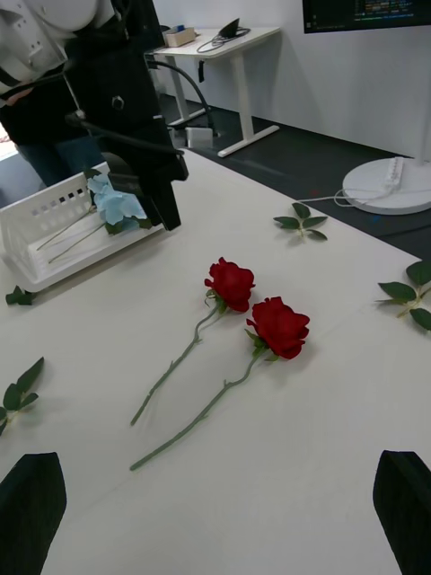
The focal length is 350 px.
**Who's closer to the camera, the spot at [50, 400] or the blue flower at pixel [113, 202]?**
the spot at [50, 400]

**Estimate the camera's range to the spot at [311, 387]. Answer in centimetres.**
roughly 47.1 centimeters

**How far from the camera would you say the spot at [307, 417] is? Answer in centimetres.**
roughly 44.4 centimeters

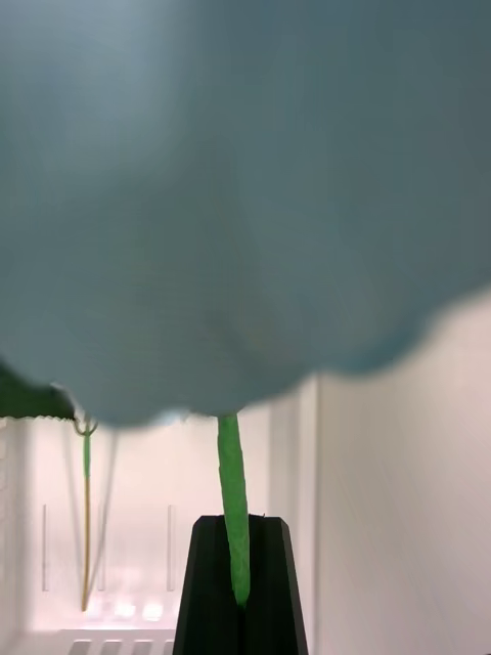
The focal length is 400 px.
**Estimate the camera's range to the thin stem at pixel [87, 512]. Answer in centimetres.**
roughly 33.8 centimeters

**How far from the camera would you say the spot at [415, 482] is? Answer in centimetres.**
roughly 35.4 centimeters

